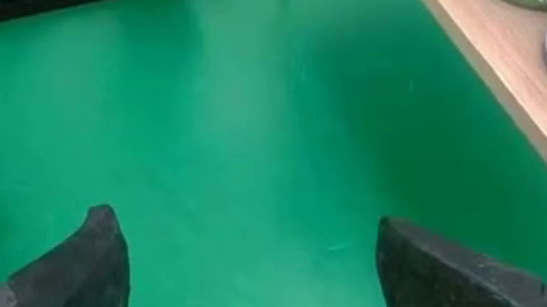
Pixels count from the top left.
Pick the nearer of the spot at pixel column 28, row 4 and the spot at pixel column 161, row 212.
The spot at pixel column 161, row 212
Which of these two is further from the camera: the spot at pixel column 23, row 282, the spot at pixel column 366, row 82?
The spot at pixel column 366, row 82
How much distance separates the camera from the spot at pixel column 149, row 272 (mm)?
388 mm
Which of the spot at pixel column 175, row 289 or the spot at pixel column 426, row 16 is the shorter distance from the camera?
The spot at pixel column 175, row 289
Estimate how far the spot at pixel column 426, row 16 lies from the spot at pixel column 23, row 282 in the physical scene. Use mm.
534 mm
